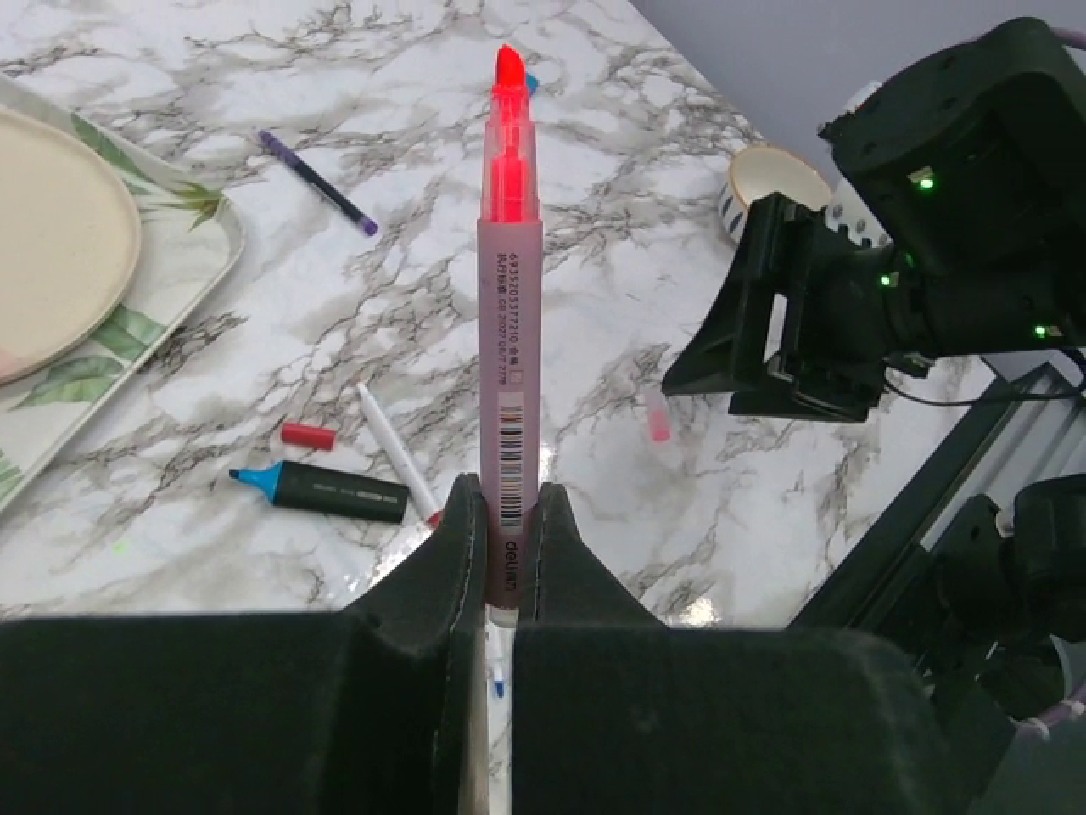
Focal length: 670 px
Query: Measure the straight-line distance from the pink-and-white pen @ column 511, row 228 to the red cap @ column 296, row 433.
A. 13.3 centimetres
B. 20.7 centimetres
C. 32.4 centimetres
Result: C. 32.4 centimetres
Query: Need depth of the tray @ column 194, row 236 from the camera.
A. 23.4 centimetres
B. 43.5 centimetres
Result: B. 43.5 centimetres
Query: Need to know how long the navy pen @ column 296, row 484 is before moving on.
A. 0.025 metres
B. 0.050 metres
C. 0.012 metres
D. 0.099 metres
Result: D. 0.099 metres
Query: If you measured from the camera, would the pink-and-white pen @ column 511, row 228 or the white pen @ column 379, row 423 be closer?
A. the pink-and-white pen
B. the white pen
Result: A. the pink-and-white pen
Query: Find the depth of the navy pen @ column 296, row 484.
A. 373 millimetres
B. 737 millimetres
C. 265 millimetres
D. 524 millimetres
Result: A. 373 millimetres
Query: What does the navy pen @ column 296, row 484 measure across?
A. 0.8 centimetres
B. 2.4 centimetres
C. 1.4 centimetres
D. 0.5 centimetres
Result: B. 2.4 centimetres
